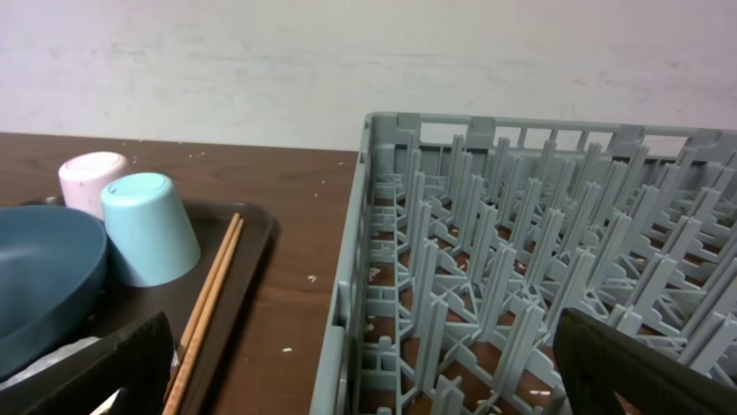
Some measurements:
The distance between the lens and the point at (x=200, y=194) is 47.8 centimetres.
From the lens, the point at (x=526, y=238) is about 39.4 centimetres away.
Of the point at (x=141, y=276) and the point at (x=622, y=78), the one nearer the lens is the point at (x=141, y=276).
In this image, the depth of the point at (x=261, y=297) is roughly 32.8 centimetres.
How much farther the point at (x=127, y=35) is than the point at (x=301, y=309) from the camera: 22.9 centimetres.
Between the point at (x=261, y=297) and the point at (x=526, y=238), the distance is 27.4 centimetres.
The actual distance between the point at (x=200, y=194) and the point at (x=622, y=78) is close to 60.1 centimetres.
